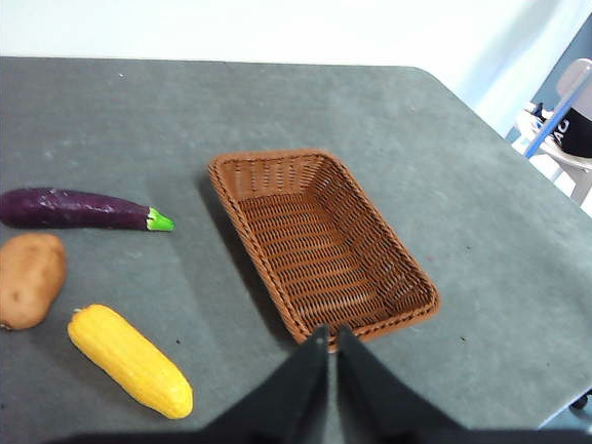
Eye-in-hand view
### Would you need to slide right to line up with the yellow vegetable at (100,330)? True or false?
false

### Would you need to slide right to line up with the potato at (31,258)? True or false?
false

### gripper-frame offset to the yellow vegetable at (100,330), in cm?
left: 19.7, down: 13.5 and forward: 23.4

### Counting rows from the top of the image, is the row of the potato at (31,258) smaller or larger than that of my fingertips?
smaller

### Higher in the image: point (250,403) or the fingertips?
the fingertips

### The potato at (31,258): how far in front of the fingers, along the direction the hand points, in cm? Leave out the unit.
26.2

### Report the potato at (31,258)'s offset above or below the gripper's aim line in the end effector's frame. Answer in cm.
down: 8.0

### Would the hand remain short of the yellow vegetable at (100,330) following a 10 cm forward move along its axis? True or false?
true

